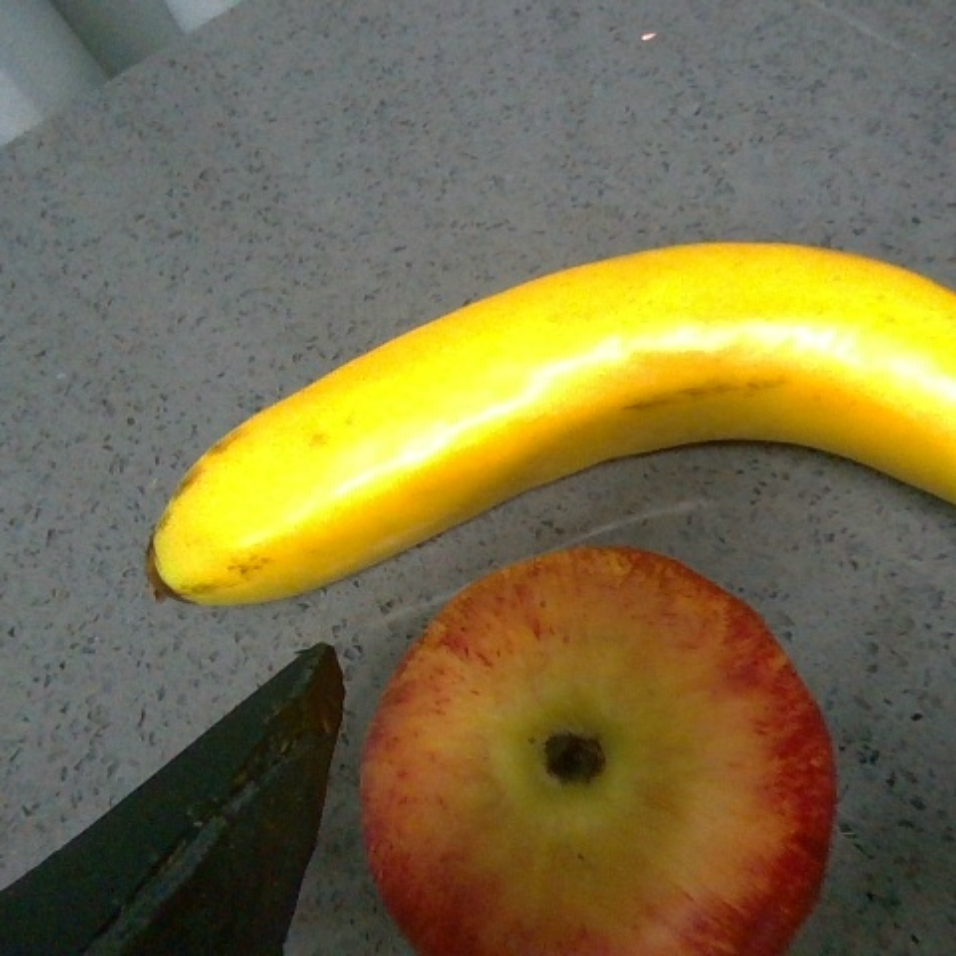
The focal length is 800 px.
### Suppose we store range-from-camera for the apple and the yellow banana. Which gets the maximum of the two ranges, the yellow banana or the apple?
The yellow banana.

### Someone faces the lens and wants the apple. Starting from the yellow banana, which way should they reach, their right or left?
Right.

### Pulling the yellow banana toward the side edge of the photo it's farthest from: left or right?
Left.

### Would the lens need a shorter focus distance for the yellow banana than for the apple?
No.

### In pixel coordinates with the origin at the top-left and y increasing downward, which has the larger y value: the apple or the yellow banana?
The apple.

